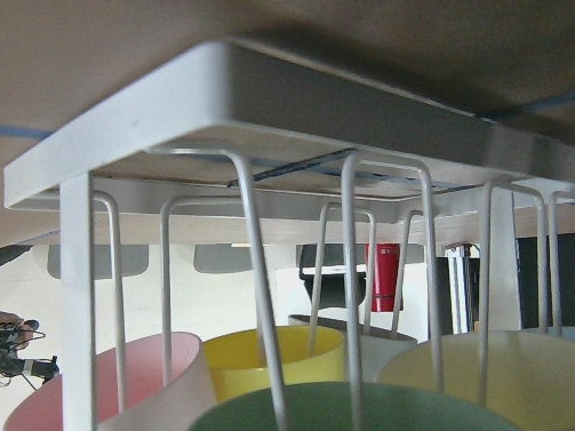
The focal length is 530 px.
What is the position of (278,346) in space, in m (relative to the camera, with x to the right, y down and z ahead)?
(-0.002, 0.031, 0.126)

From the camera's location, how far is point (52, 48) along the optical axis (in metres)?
0.094

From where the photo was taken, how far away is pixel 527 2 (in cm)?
8.7

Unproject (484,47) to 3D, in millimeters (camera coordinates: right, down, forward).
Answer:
(38, -32, 104)

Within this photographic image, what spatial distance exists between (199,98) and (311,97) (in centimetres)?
2.3

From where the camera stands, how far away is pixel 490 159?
15.5cm

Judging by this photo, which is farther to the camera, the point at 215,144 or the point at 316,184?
the point at 316,184

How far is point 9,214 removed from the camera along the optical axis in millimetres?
294

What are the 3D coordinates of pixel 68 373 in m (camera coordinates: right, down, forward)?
(-0.057, 0.041, 0.136)

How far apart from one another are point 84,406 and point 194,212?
11.6cm

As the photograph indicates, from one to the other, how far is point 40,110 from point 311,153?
0.094 metres

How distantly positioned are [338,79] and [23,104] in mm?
72

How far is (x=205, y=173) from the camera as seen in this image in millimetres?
212

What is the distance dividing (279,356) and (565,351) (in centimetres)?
11.5

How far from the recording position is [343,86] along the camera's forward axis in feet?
0.365

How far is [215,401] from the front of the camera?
20.3 centimetres

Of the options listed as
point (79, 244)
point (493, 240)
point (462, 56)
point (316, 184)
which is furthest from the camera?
point (493, 240)

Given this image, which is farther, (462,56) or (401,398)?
(401,398)

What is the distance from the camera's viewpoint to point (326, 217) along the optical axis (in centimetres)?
26.4

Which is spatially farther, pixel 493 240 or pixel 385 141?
pixel 493 240

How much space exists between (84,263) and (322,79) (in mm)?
73

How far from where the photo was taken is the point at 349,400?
0.157 meters

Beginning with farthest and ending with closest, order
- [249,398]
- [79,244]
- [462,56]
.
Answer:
[249,398]
[79,244]
[462,56]
